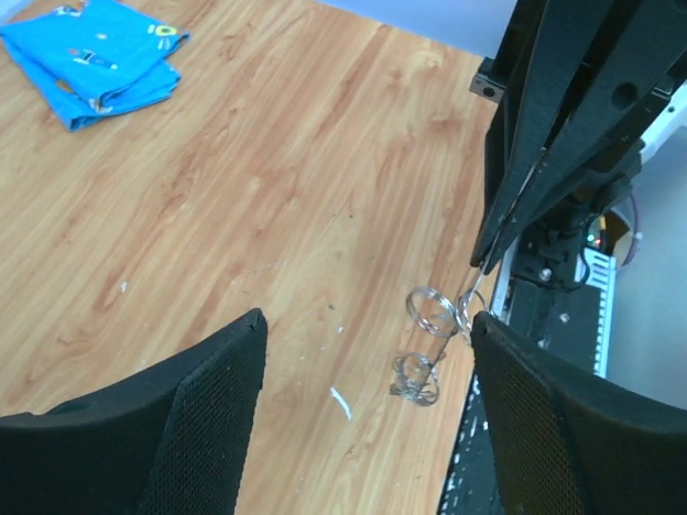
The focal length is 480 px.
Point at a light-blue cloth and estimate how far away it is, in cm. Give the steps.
Position in the image: (89, 52)
Endpoints: (33, 81), (175, 29)
Size in the image = √((175 - 33)² + (81 - 29)²) = 151 px
True size ≈ 18.6 cm
Depth = focal length · true size / size in the image = 480 · 18.6 / 151 = 59.1 cm
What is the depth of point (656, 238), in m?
0.583
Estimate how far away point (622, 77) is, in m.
0.160
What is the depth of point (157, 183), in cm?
53.1
